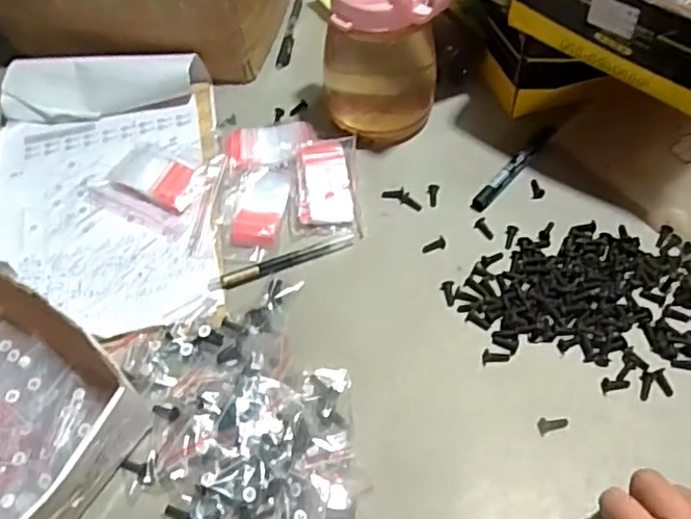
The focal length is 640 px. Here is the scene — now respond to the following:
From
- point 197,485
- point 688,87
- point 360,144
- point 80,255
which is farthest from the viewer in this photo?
point 360,144

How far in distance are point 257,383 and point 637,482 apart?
284 millimetres

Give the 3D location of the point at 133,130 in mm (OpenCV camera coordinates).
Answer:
(-225, -137, 679)

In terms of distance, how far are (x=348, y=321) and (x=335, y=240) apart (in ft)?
0.29

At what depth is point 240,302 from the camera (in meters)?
0.57

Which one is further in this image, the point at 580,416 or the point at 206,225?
the point at 206,225

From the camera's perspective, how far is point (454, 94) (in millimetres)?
714

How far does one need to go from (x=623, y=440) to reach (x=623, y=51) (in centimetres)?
32.1

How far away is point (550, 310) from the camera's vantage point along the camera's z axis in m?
0.55

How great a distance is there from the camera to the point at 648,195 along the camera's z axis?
60.8cm

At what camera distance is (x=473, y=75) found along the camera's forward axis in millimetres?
708

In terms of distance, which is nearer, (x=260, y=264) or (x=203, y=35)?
(x=260, y=264)

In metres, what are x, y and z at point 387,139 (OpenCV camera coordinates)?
(0.045, -0.128, 0.682)

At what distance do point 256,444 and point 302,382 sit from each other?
0.203ft

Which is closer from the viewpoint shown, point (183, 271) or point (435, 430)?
point (435, 430)

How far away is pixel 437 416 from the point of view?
1.688 ft

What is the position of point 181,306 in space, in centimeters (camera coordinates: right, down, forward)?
(-14.3, 4.1, 55.7)

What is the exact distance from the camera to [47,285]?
57.9 centimetres

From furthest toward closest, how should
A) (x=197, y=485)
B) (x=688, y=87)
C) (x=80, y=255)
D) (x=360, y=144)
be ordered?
(x=360, y=144) → (x=80, y=255) → (x=688, y=87) → (x=197, y=485)

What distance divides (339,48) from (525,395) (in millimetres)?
367

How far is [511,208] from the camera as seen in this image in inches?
24.27

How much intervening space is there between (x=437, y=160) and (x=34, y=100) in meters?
0.43

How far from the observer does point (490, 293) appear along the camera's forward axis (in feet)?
1.85
